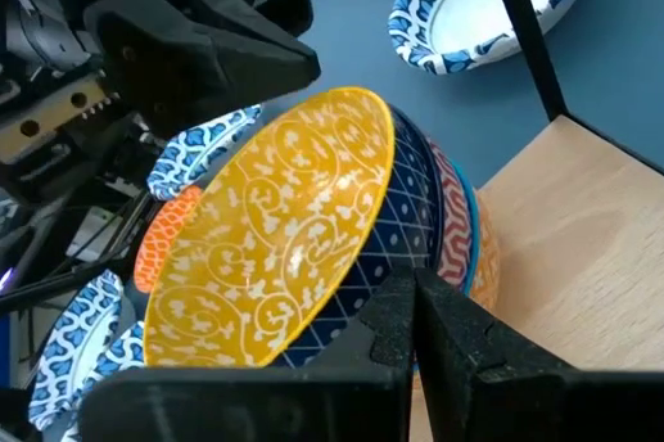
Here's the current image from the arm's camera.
What lateral and vertical jog brings the TCP onto the line toward the top bowl near (451, 31)?
A. left by 5.6 cm / down by 7.6 cm B. right by 5.6 cm / up by 7.6 cm C. left by 5.6 cm / up by 7.6 cm D. right by 5.6 cm / down by 7.6 cm
B
Need the left-right offset of the yellow bowl near (271, 238) wrt the fingertips.
A. left by 5.7 cm B. right by 5.7 cm
A
how much further does the gripper need to advance to be level with the top bowl near (451, 31)
A. 49.2 cm B. 30.5 cm
B
